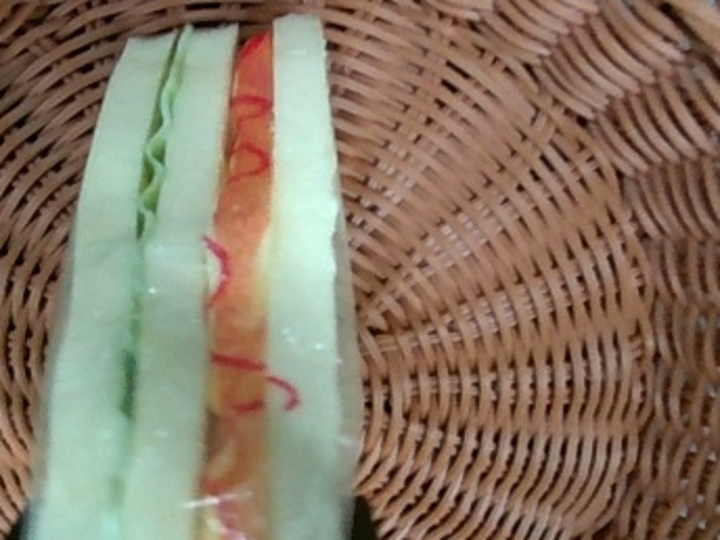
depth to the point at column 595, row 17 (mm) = 169
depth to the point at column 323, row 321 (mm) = 144
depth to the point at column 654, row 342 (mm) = 219
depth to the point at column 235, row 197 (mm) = 149
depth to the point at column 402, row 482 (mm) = 229
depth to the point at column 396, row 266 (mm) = 210
